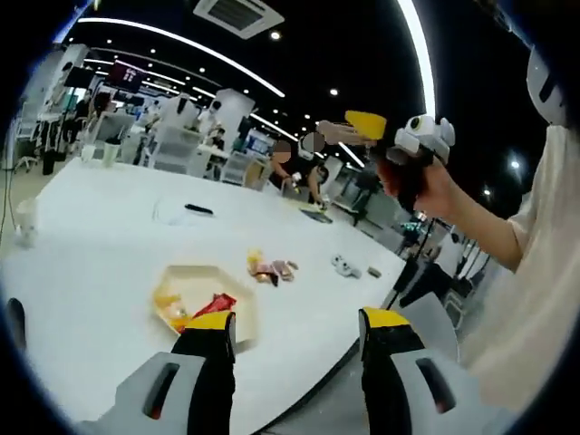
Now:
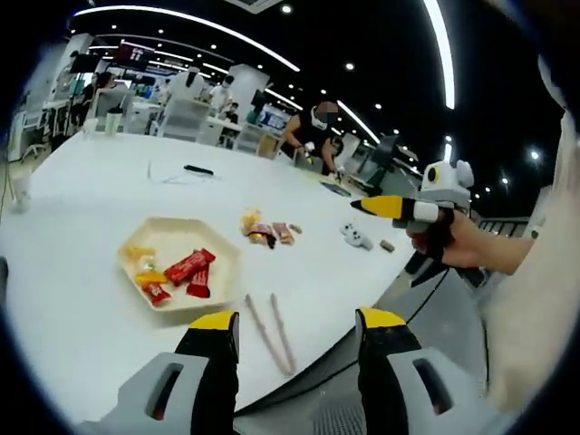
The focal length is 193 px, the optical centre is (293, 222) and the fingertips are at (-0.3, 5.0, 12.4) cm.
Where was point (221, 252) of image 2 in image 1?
[237, 295]
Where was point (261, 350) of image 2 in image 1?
[272, 376]
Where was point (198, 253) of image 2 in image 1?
[220, 298]
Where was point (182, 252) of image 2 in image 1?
[204, 297]
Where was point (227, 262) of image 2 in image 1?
[243, 304]
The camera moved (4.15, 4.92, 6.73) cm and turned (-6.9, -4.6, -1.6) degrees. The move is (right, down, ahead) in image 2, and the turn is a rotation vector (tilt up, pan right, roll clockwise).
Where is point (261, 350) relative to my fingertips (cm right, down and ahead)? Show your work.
Match in image 1: (272, 376)
Lens distortion: too large to triangulate
Depth ≈ 22.1 cm
Right of the camera ≈ -4.4 cm
Down from the camera ≈ 17.7 cm
From the fingertips = (right, down, depth) - fingertips = (-4.4, 17.7, 22.1) - (-0.3, 5.0, 12.4) = (-4.1, 12.7, 9.7) cm
If I closed now, would that point be between the fingertips? no
